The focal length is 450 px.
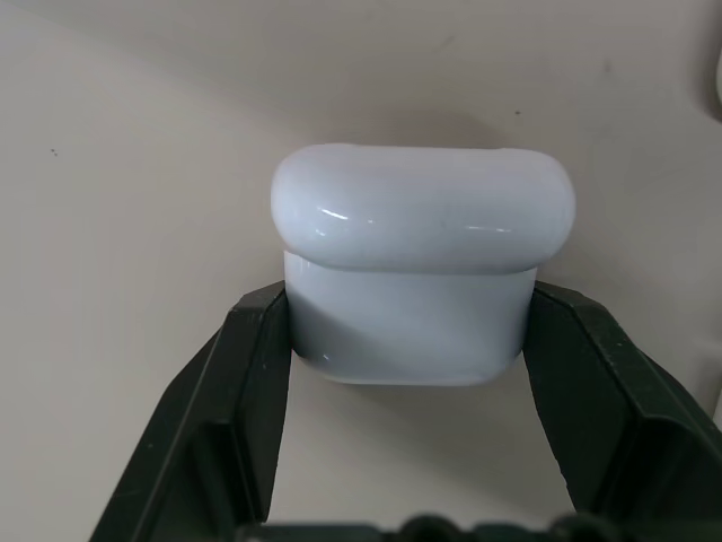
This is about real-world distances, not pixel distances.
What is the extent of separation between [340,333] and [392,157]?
0.110 ft

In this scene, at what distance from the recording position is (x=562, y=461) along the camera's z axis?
76mm

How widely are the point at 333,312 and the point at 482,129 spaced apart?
0.044 metres

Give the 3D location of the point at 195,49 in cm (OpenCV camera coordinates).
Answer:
(-3.3, -4.5, 8.8)

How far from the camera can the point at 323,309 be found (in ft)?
0.273

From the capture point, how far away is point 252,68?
0.086 meters

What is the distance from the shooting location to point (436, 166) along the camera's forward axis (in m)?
0.075

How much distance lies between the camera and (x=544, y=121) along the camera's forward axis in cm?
8.3

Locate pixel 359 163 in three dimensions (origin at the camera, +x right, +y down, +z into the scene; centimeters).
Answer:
(0.0, -1.9, 7.5)

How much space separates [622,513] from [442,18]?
9.0 centimetres

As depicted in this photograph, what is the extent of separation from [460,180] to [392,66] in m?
0.028

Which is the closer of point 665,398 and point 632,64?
point 665,398

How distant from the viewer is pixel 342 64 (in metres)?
0.084

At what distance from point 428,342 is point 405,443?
2.4cm

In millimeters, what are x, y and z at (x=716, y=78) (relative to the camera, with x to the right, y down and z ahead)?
(69, -38, 85)

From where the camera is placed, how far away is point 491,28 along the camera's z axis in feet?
0.274

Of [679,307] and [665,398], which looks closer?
[665,398]

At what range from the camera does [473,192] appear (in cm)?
7.2

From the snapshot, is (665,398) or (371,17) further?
(371,17)

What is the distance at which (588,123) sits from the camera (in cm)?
8.4
